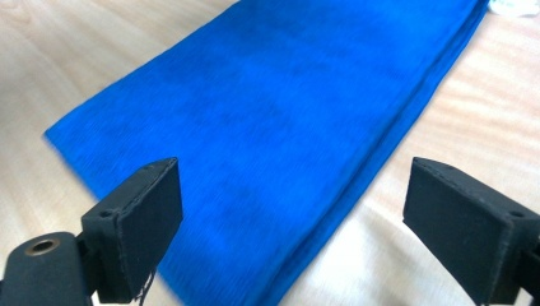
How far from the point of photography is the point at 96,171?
149 millimetres

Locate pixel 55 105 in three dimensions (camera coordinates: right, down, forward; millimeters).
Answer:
(-145, -32, 186)

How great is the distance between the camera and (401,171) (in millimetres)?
131

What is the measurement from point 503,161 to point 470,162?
0.58 inches

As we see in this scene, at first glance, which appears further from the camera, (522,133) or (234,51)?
(234,51)

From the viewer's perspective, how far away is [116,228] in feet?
0.20

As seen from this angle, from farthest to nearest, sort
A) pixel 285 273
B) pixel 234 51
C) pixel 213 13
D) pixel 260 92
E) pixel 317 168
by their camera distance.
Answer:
pixel 213 13 > pixel 234 51 > pixel 260 92 > pixel 317 168 > pixel 285 273

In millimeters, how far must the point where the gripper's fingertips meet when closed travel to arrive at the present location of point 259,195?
25

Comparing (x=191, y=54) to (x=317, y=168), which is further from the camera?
(x=191, y=54)

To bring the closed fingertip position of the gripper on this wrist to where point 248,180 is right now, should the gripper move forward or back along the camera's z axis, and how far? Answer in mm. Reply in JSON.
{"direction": "forward", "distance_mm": 21}

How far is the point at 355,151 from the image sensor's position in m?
0.14

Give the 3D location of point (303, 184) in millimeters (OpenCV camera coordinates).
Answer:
(16, 15, 130)

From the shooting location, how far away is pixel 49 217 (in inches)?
5.50

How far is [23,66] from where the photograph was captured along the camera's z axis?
0.21m

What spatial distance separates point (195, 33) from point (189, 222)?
149 millimetres

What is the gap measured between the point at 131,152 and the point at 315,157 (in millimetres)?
99

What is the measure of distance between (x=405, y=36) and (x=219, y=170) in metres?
0.15

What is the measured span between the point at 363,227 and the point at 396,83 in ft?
0.29

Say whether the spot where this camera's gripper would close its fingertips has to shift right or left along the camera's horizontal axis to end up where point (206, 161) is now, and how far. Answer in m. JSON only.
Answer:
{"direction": "left", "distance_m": 0.041}

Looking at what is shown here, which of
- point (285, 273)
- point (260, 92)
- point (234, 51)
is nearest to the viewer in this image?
point (285, 273)

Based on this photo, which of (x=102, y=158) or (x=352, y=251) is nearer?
(x=352, y=251)

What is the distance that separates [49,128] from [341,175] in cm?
17.9

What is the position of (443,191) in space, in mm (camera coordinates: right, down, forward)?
(47, 11, 74)

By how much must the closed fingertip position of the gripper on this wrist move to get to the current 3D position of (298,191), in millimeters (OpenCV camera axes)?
(5, 11, 15)

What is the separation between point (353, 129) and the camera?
0.479ft

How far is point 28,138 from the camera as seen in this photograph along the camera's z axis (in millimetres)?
171

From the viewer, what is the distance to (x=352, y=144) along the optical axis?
14.1cm
